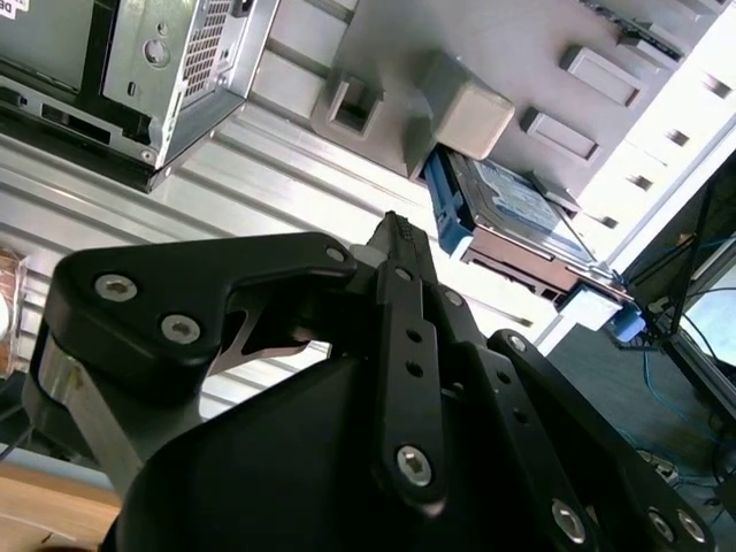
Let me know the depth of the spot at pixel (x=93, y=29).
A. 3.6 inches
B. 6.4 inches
B
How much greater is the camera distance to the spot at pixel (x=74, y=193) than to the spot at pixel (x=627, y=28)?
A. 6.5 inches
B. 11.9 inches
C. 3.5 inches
C
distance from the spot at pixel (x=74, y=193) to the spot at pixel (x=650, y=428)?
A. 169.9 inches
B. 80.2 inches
B
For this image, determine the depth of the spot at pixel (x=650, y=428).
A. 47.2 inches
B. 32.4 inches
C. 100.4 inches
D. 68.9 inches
D
